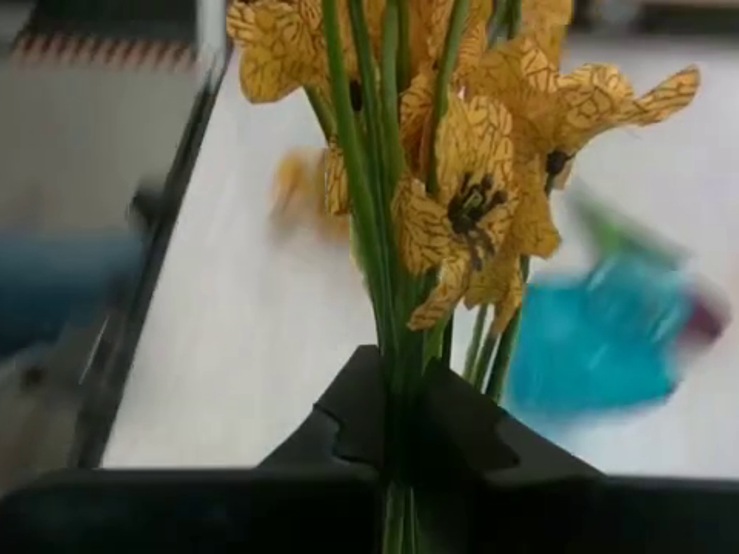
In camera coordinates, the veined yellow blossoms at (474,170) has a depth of nine centimetres.
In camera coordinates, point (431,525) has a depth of eight centimetres.
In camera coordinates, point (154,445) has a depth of thirty centimetres.
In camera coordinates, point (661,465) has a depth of thirty-two centimetres.
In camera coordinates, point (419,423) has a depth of nine centimetres.
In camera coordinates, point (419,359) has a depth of nine centimetres.
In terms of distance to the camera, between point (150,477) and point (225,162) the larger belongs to point (225,162).
